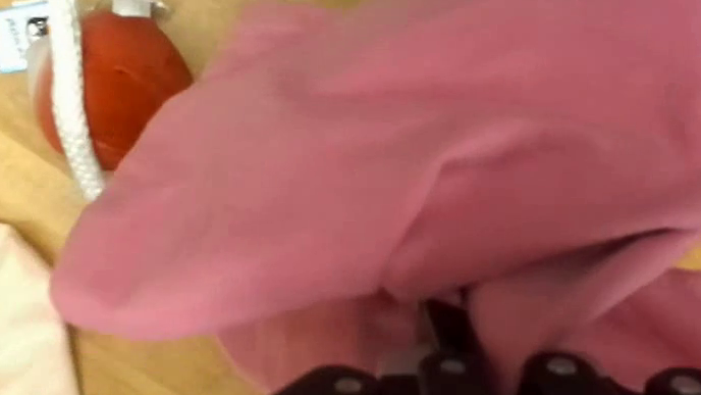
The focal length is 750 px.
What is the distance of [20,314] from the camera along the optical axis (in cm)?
41.2

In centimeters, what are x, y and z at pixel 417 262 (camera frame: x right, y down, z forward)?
(1.3, 1.3, 14.5)

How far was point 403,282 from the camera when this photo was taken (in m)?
0.15

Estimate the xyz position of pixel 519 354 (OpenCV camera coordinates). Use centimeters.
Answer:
(3.1, 2.9, 13.9)

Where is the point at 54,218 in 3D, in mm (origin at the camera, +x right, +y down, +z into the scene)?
(-169, 12, 423)

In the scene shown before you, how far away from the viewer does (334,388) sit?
118 mm

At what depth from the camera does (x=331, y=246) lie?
142mm

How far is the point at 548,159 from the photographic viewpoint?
141 millimetres

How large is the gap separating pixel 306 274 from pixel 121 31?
0.27 meters

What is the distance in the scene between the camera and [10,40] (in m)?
0.40

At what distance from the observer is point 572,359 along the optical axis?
0.424 feet

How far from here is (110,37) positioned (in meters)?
0.36

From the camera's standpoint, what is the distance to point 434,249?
5.66 inches
